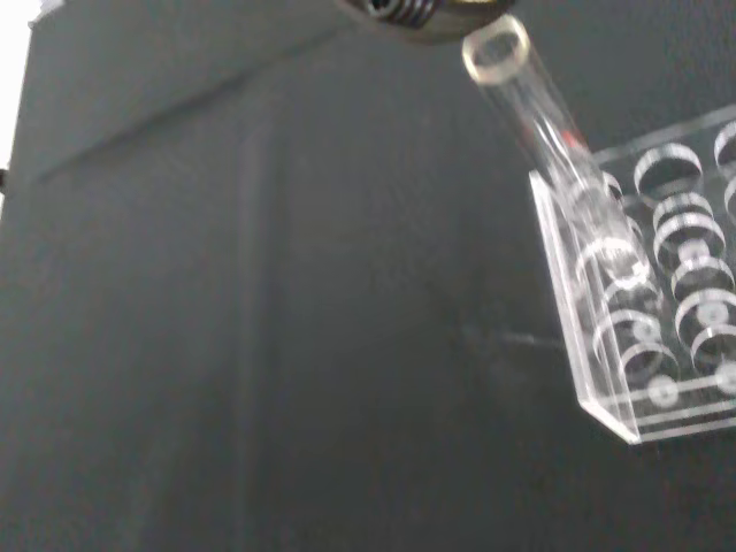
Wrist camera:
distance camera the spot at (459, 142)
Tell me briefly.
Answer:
Seen from the camera, the spot at (459, 142) lies at a depth of 36 centimetres.
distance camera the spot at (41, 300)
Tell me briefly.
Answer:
Seen from the camera, the spot at (41, 300) lies at a depth of 50 centimetres.
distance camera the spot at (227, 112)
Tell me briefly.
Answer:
Seen from the camera, the spot at (227, 112) lies at a depth of 46 centimetres.
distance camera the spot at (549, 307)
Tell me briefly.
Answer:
Seen from the camera, the spot at (549, 307) lies at a depth of 31 centimetres.
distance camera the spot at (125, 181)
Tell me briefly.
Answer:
Seen from the camera, the spot at (125, 181) lies at a depth of 49 centimetres.
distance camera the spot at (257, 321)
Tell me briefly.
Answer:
Seen from the camera, the spot at (257, 321) lies at a depth of 39 centimetres.
